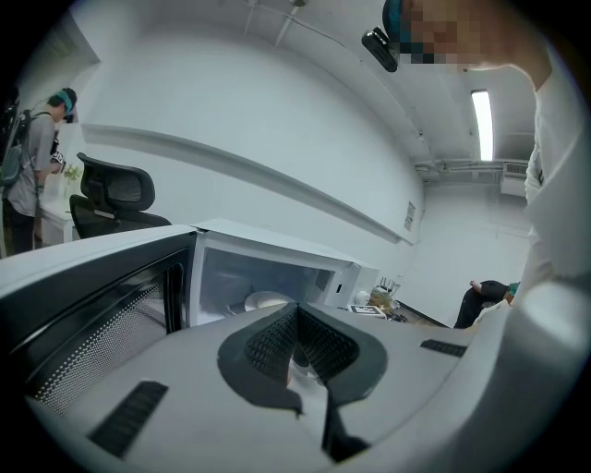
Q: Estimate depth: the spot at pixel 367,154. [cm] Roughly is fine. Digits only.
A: 157
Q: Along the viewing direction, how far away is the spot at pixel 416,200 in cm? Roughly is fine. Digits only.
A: 241
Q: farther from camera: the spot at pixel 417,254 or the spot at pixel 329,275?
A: spot at pixel 417,254
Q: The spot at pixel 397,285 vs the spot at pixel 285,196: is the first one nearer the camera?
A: nope
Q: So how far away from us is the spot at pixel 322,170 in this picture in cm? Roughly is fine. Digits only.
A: 134
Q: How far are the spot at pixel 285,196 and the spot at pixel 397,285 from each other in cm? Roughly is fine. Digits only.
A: 318
